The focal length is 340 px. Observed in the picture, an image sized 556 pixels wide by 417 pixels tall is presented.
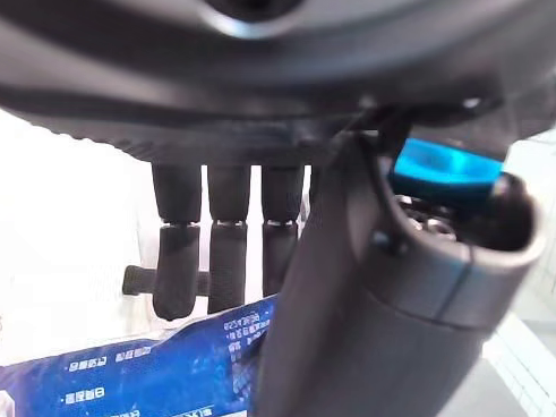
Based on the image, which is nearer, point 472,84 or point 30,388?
point 472,84

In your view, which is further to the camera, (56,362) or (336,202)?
(56,362)

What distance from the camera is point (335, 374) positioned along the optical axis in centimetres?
6.0

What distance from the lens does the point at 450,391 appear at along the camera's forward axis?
0.057 meters

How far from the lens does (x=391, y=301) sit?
52mm

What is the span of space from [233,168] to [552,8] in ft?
0.379

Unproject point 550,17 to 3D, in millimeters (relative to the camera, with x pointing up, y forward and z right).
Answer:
(24, 46, 35)

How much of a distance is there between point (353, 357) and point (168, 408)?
0.081 metres

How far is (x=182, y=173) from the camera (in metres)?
0.145

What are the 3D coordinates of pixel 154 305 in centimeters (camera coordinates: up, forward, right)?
(-4.5, 15.3, -5.7)

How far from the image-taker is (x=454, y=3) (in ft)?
0.141

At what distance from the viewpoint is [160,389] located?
0.109m

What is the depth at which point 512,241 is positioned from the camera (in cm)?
5.2

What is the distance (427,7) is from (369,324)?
45 mm

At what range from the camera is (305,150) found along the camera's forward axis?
6.7 centimetres

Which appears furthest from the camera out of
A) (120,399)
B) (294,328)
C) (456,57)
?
(120,399)

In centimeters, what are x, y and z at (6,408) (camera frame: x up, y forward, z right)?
(-6.8, 11.1, -9.3)

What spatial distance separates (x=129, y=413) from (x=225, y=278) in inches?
2.56

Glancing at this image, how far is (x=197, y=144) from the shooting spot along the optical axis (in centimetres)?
6.7

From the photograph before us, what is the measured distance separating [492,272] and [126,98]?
5.9cm

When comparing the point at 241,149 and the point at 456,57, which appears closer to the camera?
the point at 456,57

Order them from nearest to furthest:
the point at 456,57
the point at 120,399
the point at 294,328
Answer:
the point at 456,57 → the point at 294,328 → the point at 120,399
